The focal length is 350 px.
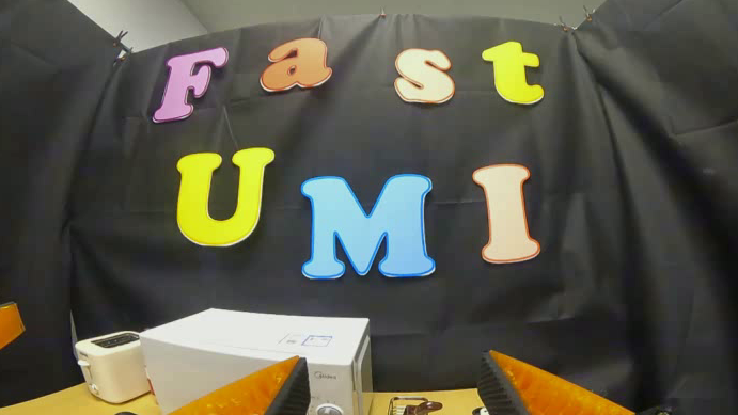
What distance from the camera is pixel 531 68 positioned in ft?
3.177

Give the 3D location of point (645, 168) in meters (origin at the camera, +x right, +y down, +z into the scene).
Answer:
(0.737, -0.130, 0.685)

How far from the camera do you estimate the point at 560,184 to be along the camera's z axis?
2.838 ft

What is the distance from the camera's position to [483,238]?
859mm

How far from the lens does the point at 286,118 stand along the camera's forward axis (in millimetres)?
963

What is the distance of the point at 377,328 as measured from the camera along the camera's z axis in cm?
82.4

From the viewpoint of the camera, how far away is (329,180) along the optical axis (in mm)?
918

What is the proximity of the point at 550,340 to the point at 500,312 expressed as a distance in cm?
18.3

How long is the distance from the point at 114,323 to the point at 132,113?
832mm

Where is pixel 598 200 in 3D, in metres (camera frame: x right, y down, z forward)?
(0.648, -0.030, 0.805)

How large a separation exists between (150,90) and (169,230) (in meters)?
0.626

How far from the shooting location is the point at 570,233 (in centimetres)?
82.3

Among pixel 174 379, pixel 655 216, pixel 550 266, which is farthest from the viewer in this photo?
pixel 550 266

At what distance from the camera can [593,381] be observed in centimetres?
67.9

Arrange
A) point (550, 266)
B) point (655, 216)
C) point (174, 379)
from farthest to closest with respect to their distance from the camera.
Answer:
point (550, 266) → point (655, 216) → point (174, 379)

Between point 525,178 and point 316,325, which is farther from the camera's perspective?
point 525,178

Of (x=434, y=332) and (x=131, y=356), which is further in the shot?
(x=434, y=332)

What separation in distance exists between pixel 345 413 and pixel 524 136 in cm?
92.2

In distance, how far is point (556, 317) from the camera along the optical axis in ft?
2.556

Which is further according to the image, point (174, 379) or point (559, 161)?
point (559, 161)

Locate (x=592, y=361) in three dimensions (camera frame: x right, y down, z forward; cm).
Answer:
(61.7, 48.5, 70.5)

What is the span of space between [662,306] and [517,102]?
2.587 ft

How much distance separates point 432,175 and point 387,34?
0.597 meters
